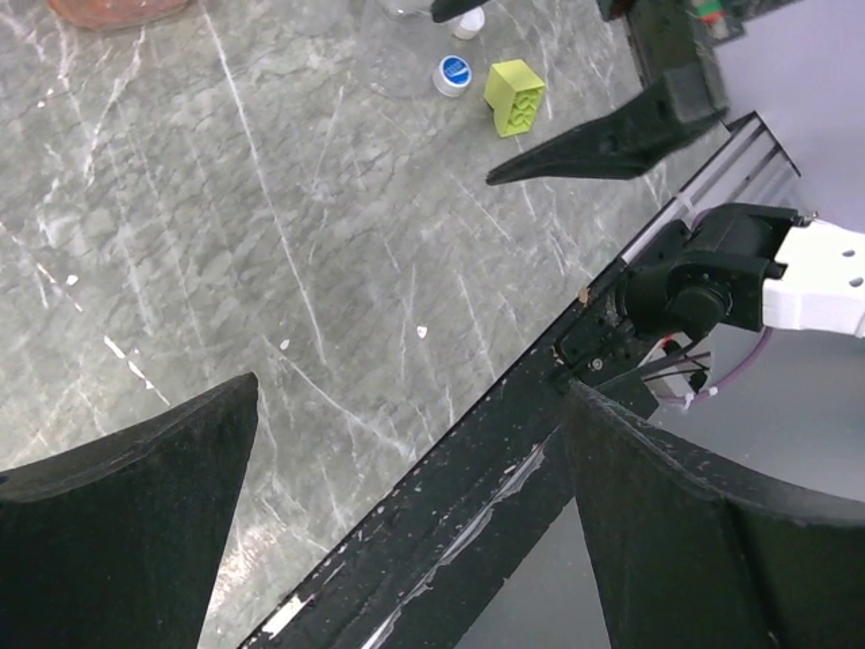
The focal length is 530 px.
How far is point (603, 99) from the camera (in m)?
0.520
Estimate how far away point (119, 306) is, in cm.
35.1
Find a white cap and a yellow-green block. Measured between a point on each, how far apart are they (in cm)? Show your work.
White cap: pixel (452, 77), depth: about 44.6 cm
Yellow-green block: pixel (515, 88), depth: about 43.4 cm
Difference across the image: about 5.4 cm
Depth difference = 44.6 - 43.4 = 1.2 cm
Straight-line distance = sqrt(difference across the image^2 + depth difference^2) = sqrt(5.4^2 + 1.2^2) = 5.5 cm
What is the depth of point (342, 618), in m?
0.372
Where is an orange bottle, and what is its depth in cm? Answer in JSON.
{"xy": [95, 19], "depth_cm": 35.5}
